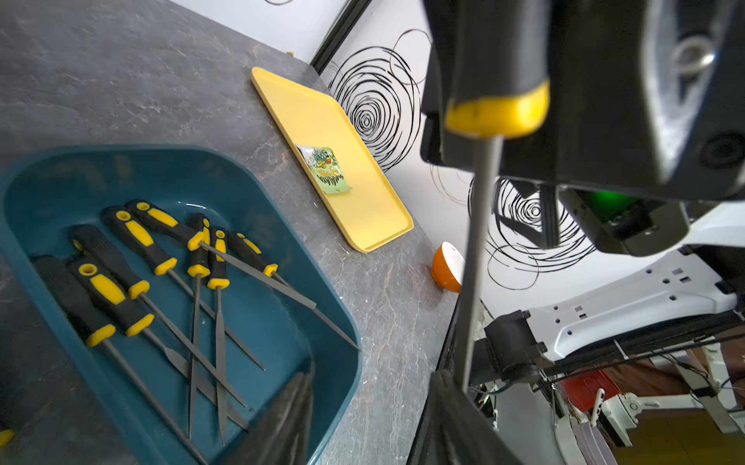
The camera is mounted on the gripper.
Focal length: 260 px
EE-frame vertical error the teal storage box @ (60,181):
up 3.9 cm
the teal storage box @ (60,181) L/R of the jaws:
left
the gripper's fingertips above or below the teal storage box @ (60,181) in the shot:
below
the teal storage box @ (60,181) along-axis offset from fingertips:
11.1 cm
